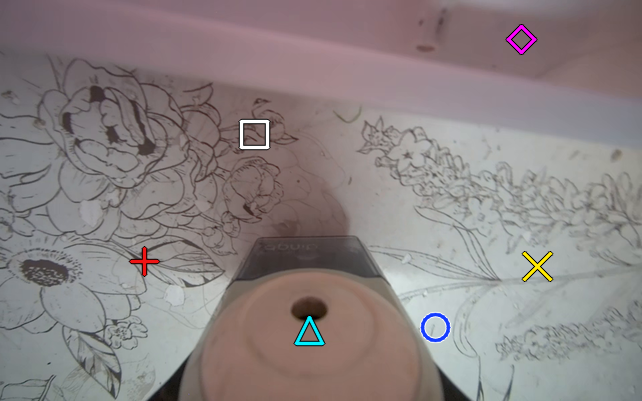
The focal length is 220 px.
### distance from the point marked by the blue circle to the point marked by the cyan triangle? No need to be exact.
11 centimeters

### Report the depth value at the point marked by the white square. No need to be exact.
11 centimeters

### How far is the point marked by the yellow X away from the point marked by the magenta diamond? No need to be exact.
11 centimeters

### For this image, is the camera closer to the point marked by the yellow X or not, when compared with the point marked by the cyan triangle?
no

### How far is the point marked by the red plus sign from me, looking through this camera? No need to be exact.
12 centimeters

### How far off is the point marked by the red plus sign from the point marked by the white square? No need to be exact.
9 centimeters

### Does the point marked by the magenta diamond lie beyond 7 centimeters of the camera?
yes

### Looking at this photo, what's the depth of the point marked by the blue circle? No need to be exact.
14 centimeters

